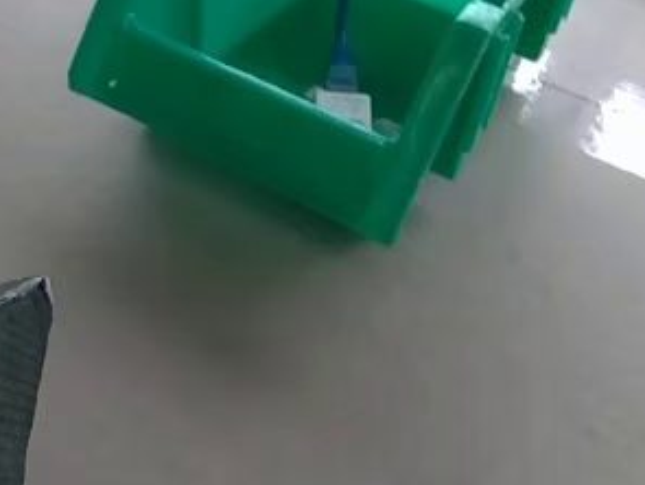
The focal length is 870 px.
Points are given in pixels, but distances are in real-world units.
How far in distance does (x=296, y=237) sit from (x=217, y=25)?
8.0 cm

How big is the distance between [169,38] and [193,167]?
0.045 meters

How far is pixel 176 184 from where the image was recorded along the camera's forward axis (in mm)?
286

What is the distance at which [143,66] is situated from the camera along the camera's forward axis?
0.826ft

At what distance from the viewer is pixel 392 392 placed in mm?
241

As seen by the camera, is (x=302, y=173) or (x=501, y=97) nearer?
(x=302, y=173)

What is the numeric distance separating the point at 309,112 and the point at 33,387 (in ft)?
0.525

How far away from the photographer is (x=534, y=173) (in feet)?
1.042

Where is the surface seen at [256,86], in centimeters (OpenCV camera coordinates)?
(-1.9, -4.5, 24.6)

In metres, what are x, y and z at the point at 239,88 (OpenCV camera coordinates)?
(-0.024, -0.044, 0.247)

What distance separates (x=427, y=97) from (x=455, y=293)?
7.0 cm

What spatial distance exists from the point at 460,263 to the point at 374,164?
0.189 feet

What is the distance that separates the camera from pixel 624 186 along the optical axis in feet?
1.054

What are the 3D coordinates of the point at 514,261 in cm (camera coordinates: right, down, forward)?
(6.2, 0.6, 28.5)

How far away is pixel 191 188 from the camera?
0.285 meters

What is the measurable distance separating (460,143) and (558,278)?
5.8cm

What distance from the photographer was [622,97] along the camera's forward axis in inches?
14.27

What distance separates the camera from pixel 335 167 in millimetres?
245

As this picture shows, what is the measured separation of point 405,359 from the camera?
0.822 feet
